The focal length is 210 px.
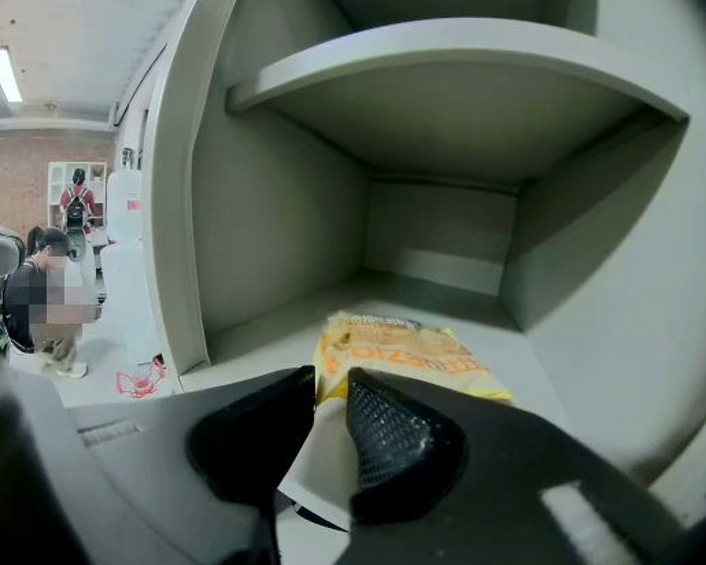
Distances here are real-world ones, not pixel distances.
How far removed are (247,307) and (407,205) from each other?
0.362 metres

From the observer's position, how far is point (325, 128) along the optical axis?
193mm

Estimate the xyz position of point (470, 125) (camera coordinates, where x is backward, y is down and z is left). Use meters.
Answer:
(-0.139, -0.133, -0.105)

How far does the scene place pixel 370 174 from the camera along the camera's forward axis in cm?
40.4

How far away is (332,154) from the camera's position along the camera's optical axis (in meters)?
0.261

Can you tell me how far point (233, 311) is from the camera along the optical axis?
17.6 cm

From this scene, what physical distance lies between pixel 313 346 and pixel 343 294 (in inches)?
5.64

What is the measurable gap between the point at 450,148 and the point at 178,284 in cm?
29.2

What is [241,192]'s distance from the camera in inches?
5.99

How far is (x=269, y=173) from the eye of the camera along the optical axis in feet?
0.569

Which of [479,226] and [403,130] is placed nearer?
[403,130]

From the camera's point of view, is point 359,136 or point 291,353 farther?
point 359,136

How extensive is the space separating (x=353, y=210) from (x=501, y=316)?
303 millimetres

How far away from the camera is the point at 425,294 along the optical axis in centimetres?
34.8

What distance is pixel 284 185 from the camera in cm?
19.6

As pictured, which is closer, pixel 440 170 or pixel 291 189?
pixel 291 189

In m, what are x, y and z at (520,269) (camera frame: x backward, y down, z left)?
(-0.276, -0.016, -0.259)
